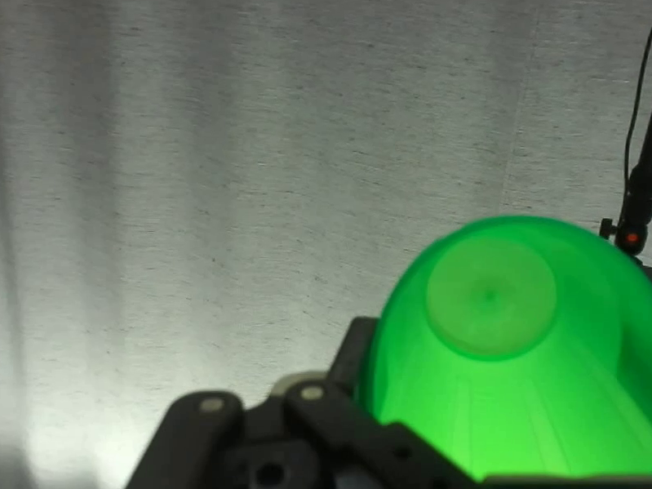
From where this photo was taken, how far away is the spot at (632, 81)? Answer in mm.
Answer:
About 827 mm.
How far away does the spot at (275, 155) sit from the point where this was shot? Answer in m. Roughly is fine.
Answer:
About 1.03 m.
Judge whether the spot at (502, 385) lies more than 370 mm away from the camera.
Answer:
No.
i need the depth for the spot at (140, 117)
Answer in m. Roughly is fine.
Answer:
About 1.10 m.
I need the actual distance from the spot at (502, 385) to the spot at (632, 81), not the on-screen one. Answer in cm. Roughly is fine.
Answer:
About 83 cm.
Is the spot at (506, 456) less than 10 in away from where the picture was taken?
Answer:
Yes.
